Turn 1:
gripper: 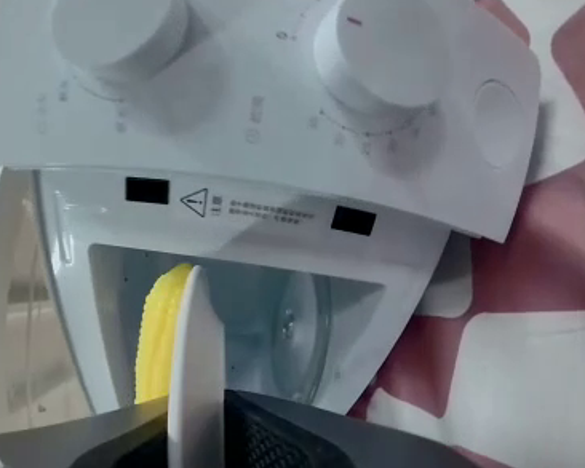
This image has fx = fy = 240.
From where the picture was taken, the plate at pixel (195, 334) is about 8.4 centimeters away.
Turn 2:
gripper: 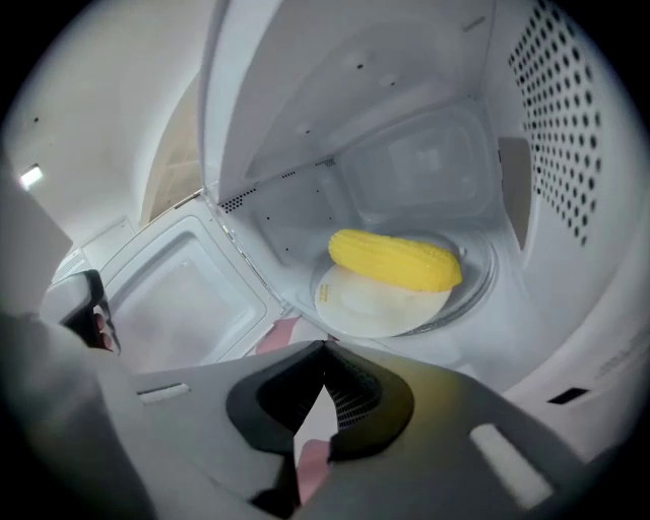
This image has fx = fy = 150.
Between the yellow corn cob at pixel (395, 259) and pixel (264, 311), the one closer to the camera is the yellow corn cob at pixel (395, 259).
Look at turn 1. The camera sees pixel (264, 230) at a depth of 11.6 centimeters.
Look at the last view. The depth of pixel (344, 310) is 14.9 centimeters.
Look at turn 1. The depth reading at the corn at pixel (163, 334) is 9.3 centimeters.
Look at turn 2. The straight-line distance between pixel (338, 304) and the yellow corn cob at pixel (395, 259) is 7.3 centimeters.
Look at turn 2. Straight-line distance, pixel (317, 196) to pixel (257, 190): 12.0 centimeters.
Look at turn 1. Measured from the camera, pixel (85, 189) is 9.0 centimeters away.
